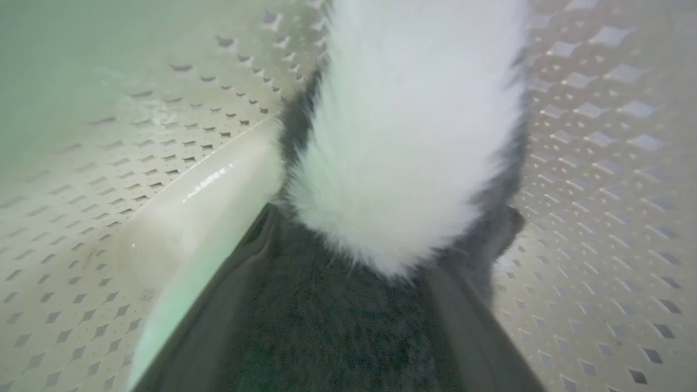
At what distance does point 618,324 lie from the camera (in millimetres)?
123

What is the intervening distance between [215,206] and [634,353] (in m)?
0.228

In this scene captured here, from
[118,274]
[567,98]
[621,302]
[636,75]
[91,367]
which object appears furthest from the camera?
[118,274]

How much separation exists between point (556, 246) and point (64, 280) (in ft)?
0.899

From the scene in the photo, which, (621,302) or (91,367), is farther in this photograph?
(91,367)

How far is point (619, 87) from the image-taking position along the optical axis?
0.080m

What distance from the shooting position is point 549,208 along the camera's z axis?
0.144 m

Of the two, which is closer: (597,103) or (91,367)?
(597,103)

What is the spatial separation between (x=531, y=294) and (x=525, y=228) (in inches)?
1.66

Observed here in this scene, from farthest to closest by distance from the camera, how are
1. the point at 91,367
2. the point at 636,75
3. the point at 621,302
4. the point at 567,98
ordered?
the point at 91,367, the point at 621,302, the point at 567,98, the point at 636,75

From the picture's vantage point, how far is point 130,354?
0.543 ft

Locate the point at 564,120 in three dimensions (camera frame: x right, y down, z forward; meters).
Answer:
(0.084, -0.029, 0.104)

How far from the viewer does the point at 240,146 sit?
0.158 meters

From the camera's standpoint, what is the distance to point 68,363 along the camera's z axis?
13.6cm

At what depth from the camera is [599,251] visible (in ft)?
0.412

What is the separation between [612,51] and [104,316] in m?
0.267

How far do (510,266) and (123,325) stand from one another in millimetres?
258

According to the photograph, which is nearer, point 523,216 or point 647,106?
point 647,106

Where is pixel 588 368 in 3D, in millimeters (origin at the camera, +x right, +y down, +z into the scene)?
(121, 87, 133)

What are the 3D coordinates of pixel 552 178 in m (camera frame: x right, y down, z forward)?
(0.098, -0.008, 0.130)

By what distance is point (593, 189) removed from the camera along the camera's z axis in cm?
11.3

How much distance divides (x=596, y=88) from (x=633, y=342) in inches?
4.51

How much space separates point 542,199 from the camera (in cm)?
14.5
